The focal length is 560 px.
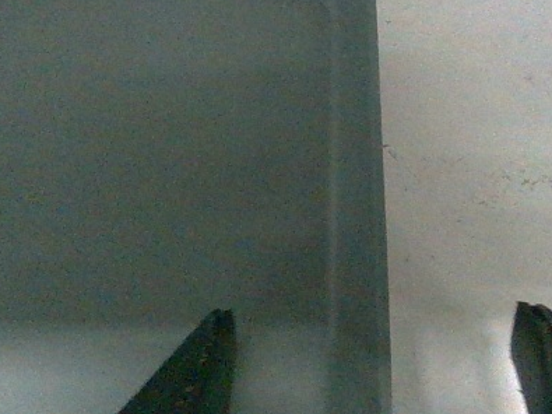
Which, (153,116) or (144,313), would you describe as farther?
(153,116)

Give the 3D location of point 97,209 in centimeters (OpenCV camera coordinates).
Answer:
(-3.8, 0.0, 12.3)

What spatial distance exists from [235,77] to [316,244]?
1.95 inches

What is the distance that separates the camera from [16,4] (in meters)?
0.156

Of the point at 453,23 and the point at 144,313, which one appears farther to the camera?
the point at 453,23

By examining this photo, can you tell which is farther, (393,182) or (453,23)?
(453,23)

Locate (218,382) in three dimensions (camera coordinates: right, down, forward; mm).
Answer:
(-8, 26, 84)

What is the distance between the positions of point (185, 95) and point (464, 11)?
0.083 m

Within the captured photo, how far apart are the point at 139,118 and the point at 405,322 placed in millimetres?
77

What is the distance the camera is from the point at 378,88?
0.129 metres

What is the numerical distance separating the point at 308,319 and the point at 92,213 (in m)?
0.052

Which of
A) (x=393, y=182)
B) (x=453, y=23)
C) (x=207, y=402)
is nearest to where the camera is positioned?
(x=207, y=402)

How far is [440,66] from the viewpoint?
0.146 meters

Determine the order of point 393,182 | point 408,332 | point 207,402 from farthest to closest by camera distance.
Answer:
point 393,182 → point 408,332 → point 207,402

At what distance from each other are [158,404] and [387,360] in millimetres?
41

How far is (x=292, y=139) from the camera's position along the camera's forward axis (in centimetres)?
12.8

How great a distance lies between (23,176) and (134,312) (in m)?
0.043

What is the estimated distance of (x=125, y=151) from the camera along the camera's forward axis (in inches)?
5.12

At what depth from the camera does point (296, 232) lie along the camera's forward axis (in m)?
0.116

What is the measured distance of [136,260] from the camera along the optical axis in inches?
4.57

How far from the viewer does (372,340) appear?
9.9 cm

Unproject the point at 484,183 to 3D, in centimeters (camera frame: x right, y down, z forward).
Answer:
(4.9, -0.5, 12.7)

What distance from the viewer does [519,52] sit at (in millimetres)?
146
